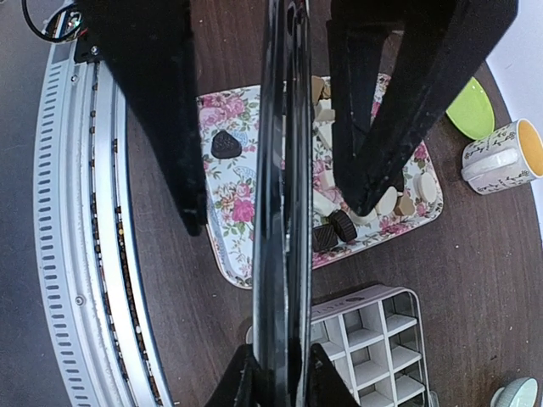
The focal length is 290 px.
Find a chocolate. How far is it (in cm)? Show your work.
Location: (344, 226)
Endpoints: (335, 212), (351, 240)
Size in the image = √((351 - 335)² + (240 - 212)²) = 32 px
Real size ≈ 3.5 cm
Depth = focal length × real size / size in the image = 290 × 3.5 / 32 = 31.7 cm
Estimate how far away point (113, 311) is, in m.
0.258
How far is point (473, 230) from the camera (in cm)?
37.3
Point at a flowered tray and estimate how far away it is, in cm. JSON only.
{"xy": [231, 110], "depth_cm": 32.0}
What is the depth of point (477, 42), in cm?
4.6
